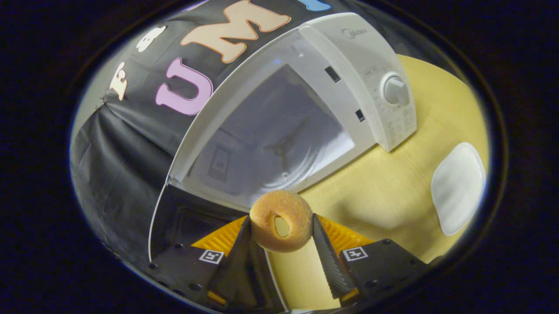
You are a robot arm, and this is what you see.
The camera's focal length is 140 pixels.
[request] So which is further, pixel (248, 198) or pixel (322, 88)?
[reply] pixel (248, 198)
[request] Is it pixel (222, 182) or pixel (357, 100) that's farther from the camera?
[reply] pixel (222, 182)
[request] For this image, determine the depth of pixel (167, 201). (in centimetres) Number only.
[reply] 16.8
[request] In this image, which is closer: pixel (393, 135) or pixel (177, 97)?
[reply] pixel (393, 135)
